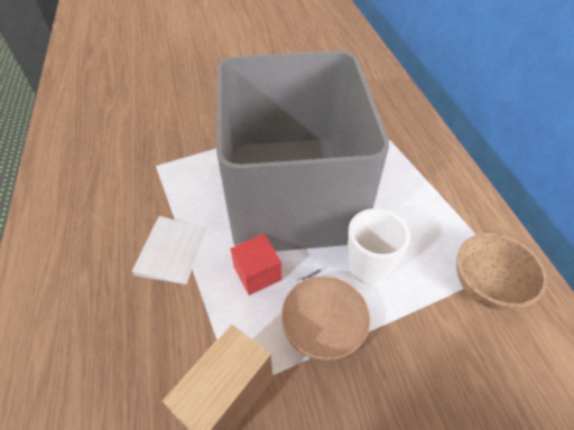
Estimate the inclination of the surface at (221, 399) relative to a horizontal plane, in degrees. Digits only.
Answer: 0
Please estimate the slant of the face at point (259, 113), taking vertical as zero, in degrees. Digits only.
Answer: 0
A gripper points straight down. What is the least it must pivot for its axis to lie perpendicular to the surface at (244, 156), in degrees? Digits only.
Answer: 0
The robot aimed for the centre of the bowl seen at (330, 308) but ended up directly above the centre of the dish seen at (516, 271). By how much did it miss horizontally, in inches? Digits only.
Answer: 8.4
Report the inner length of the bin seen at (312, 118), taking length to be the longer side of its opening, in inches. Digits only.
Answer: 7.7
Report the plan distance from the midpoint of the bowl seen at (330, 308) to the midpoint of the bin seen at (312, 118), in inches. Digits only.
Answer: 8.2
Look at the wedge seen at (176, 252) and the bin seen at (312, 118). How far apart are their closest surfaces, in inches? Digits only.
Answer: 1.3
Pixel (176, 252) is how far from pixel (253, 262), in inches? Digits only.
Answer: 4.6
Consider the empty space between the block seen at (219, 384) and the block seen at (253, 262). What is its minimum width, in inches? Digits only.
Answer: 2.6
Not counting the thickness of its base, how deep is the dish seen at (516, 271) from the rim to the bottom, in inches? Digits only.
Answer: 0.9
